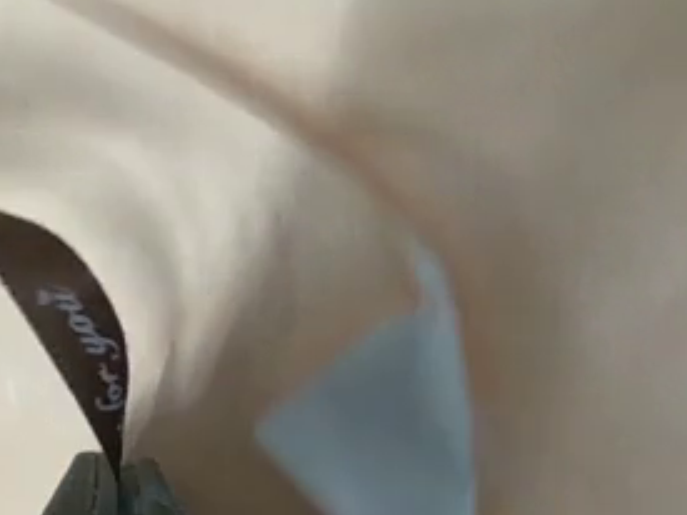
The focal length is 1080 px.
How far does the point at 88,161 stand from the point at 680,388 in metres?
0.090

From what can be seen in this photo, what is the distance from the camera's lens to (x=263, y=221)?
0.158m

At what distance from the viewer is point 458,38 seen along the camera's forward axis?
0.162 m

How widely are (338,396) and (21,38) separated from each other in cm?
7.3

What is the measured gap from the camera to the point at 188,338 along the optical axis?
0.155 metres

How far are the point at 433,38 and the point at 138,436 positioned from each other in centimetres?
7.1

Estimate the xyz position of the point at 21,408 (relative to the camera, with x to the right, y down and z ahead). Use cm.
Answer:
(-5.0, 2.3, 16.0)

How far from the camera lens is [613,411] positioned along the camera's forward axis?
0.161 meters

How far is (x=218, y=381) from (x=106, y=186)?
34 mm

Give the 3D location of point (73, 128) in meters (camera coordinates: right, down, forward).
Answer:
(-0.041, -0.020, 0.162)

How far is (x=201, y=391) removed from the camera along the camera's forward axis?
0.154 metres

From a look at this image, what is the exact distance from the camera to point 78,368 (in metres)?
0.158

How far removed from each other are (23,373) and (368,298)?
0.053 metres

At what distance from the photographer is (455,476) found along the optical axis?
0.529ft

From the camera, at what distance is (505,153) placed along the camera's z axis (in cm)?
16.2

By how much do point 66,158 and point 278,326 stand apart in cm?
4.1

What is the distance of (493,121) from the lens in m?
0.162

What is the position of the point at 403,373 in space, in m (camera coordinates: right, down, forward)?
(0.008, 0.017, 0.160)
